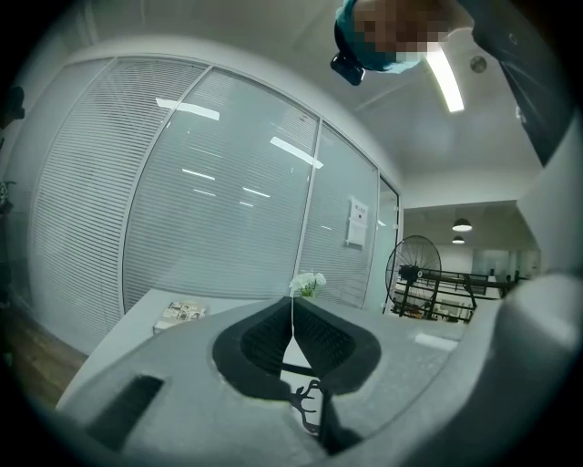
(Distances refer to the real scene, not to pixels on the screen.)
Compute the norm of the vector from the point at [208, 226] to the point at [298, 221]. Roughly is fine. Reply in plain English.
Around 588 millimetres, point to point.

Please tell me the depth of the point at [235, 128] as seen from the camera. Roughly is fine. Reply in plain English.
It's roughly 739 millimetres from the lens.

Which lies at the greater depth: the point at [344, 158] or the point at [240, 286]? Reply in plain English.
The more distant is the point at [344, 158].

